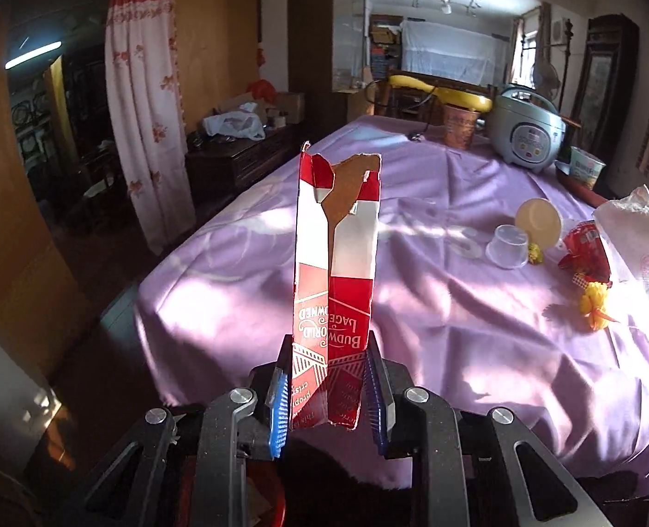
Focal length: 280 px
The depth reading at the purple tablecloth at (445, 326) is 22 cm.
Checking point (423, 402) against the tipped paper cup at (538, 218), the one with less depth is point (423, 402).
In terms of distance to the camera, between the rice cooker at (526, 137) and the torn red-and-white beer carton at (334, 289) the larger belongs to the rice cooker.
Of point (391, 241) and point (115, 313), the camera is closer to point (391, 241).
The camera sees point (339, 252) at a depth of 11 cm.
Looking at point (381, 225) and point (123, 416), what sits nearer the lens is point (381, 225).
